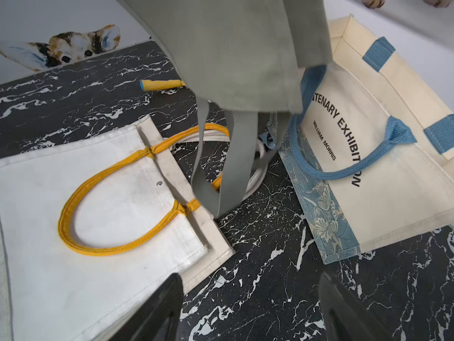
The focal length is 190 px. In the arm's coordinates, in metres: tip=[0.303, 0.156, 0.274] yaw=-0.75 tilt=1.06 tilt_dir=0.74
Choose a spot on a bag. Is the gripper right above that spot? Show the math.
Bag: pixel (392, 172)
Spot straight below the gripper: (230, 301)
Error right in the picture ≈ 0.172 m
Error up in the picture ≈ 0.116 m
Picture right, in the arm's axes = (cos(yaw), sin(yaw)) = (cos(-0.75), sin(-0.75)) = (0.732, -0.682)
Picture up, in the arm's axes = (-sin(yaw), cos(yaw)) = (0.682, 0.732)
Move = error right * picture right + error up * picture up = 0.172 * (0.732, -0.682) + 0.116 * (0.682, 0.732) = (0.205, -0.032) m
Target = tip + move = (0.303, 0.156) + (0.205, -0.032) = (0.508, 0.124) m
Length of the move = sqrt(0.205^2 + (-0.032)^2) = 0.207 m
Lined up (within 0.02 m)? 0.207 >= 0.02, so no
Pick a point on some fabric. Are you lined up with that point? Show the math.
Fabric: pixel (452, 130)
Spot straight below the gripper: (230, 301)
Error right in the picture ≈ 0.250 m
Error up in the picture ≈ 0.162 m
Picture right, in the arm's axes = (cos(yaw), sin(yaw)) = (cos(-0.75), sin(-0.75)) = (0.732, -0.682)
Picture up, in the arm's axes = (-sin(yaw), cos(yaw)) = (0.682, 0.732)
Move = error right * picture right + error up * picture up = 0.250 * (0.732, -0.682) + 0.162 * (0.682, 0.732) = (0.293, -0.052) m
Target = tip + move = (0.303, 0.156) + (0.293, -0.052) = (0.596, 0.104) m
Length of the move = sqrt(0.293^2 + (-0.052)^2) = 0.298 m
Lined up (within 0.02 m)? 0.298 >= 0.02, so no
